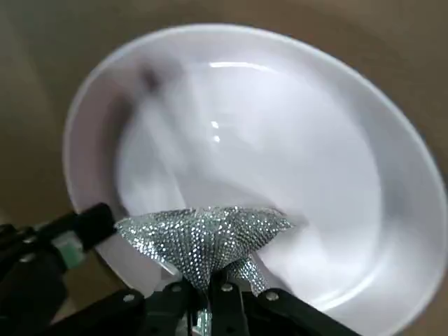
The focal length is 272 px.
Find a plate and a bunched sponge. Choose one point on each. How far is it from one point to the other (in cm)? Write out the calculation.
Plate: pixel (281, 147), depth ≈ 12.4 cm
Bunched sponge: pixel (203, 237), depth ≈ 12.0 cm
Offset across the image ≈ 5.3 cm
Depth offset = 12.4 - 12.0 = 0.4 cm
Distance = √(offset across the image² + depth offset²) = √(5.3² + 0.4²) = 5.3 cm
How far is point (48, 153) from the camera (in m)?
0.185
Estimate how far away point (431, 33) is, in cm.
8.9
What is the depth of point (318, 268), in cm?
14.8
